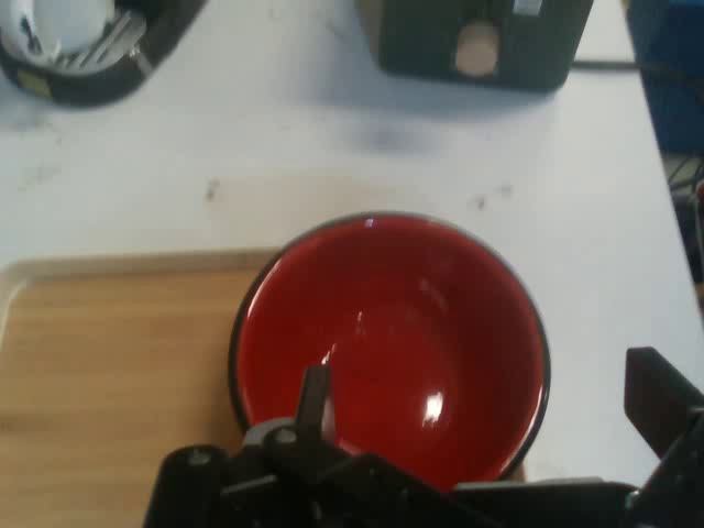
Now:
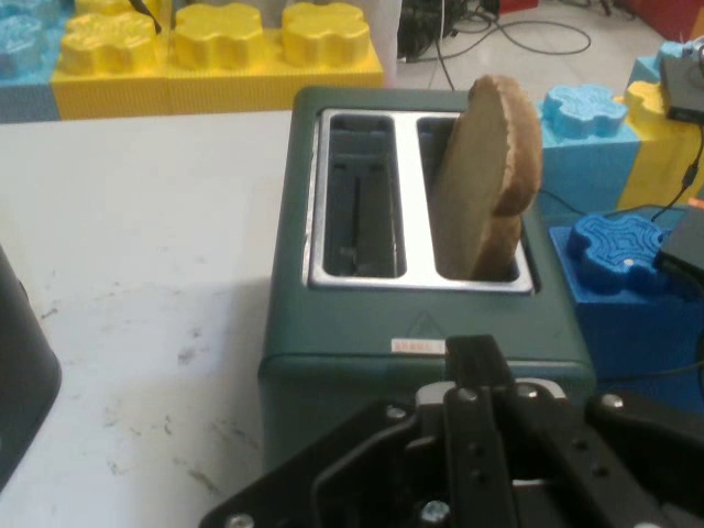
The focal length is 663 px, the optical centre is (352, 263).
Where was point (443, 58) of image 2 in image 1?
out of view
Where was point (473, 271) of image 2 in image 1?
out of view
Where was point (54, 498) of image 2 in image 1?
[231, 29]
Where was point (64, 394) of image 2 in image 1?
out of view
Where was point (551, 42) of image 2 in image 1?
out of view
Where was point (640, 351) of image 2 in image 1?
out of view
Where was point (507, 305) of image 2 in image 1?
out of view
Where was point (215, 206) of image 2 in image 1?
out of view
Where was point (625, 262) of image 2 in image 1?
out of view
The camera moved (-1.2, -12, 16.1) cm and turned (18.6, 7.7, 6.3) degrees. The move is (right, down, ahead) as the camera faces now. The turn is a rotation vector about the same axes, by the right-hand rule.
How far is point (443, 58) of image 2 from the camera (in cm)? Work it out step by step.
Same point in image 1: out of view, so can't triangulate
Depth ~ 235.2 cm
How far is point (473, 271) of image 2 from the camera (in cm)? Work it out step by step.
Same point in image 1: out of view, so can't triangulate
Depth ~ 28.8 cm
